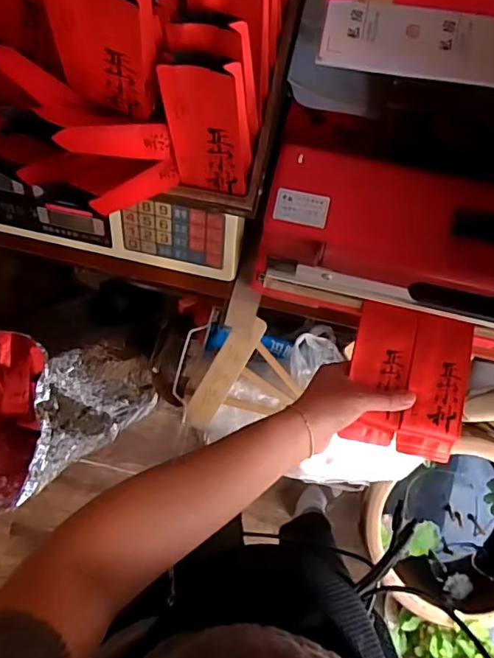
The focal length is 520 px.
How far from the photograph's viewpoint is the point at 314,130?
0.565 m

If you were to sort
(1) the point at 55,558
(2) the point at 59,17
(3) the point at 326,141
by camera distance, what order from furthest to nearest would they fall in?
1. (3) the point at 326,141
2. (1) the point at 55,558
3. (2) the point at 59,17

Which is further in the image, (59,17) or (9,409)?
(9,409)

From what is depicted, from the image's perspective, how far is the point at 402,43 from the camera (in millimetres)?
409

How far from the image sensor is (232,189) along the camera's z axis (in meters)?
0.409

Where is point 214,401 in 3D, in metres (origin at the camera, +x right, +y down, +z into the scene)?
(-0.043, 0.096, 0.697)

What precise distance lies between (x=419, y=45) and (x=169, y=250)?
0.984 feet

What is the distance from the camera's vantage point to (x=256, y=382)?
0.720m

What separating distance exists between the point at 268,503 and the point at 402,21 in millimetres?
1131

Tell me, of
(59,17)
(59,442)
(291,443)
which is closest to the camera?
(59,17)

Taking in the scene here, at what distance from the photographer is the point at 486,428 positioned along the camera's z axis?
102.2cm

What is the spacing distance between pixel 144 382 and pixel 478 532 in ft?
2.450

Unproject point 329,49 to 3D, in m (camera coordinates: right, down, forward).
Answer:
(0.067, -0.229, 0.413)

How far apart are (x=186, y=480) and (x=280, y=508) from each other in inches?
37.93

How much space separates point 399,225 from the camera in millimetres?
476

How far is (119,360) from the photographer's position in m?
1.036

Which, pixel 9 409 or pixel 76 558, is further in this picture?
pixel 9 409

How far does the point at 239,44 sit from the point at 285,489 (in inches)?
44.65

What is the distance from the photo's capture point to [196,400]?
2.300 feet

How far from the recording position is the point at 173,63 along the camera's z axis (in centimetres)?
32.6

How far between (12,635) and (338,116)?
527mm

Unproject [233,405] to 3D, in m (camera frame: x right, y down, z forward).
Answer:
(-0.018, 0.104, 0.707)

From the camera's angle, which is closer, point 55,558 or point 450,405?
point 55,558
